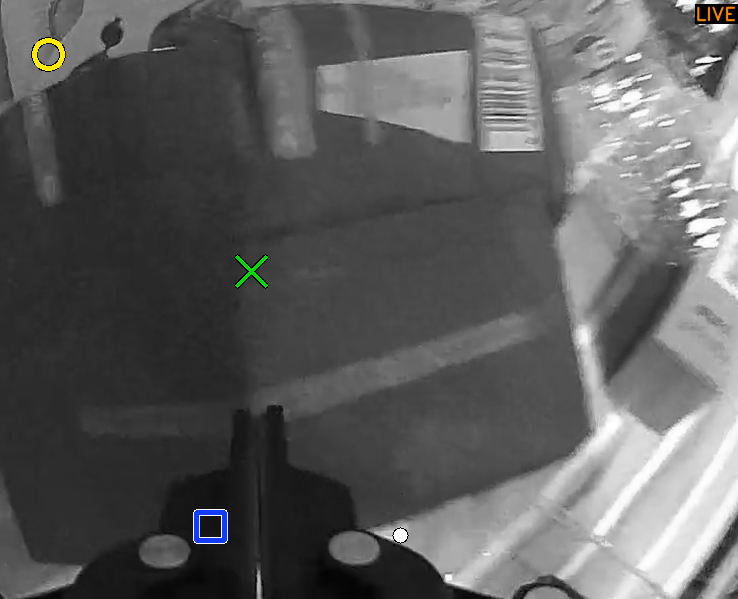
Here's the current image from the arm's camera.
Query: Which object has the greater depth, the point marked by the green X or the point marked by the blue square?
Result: point marked by the green X
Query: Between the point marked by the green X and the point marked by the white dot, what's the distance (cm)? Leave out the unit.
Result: 16.8
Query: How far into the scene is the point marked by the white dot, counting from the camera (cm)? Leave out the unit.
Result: 25.8
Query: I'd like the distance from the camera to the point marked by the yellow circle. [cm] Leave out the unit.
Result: 15.3
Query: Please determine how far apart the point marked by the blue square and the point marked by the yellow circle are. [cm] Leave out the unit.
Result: 14.2
